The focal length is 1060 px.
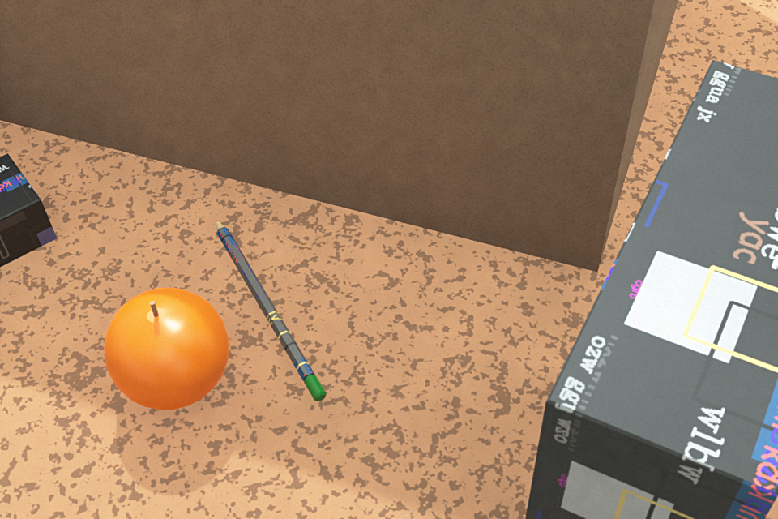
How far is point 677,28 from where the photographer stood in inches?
28.89

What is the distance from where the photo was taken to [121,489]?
20.57 inches

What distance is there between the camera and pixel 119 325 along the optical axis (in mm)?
520

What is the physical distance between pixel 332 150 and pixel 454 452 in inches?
7.26

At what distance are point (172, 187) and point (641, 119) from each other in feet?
0.958

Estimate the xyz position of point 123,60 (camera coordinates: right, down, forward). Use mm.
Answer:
(-151, -113, 604)

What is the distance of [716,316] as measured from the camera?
314mm

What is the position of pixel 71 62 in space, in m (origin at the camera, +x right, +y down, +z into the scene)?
(-0.186, -0.115, 0.622)

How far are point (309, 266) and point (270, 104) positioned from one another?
95 millimetres

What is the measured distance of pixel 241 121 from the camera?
1.998ft

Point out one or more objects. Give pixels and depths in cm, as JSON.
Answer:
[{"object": "pencil", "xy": [271, 314], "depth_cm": 57.9}]

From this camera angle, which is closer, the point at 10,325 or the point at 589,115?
the point at 589,115

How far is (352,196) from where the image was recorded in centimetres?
62.6

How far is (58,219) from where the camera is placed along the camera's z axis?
636 millimetres

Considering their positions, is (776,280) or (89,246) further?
(89,246)

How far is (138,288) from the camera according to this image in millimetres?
601

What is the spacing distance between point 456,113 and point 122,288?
0.215 metres

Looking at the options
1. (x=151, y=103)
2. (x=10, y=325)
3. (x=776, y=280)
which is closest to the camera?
(x=776, y=280)
